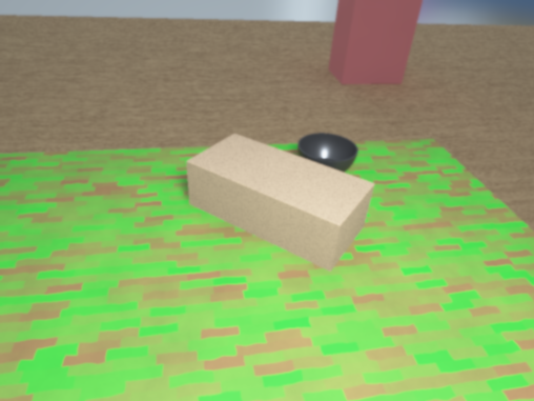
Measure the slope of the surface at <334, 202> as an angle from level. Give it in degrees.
0 degrees
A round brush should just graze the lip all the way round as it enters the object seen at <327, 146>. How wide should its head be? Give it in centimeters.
7.7 centimeters
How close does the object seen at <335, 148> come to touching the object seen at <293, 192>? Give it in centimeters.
4.6 centimeters
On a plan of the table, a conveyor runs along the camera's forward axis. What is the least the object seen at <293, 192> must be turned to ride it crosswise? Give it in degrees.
33 degrees
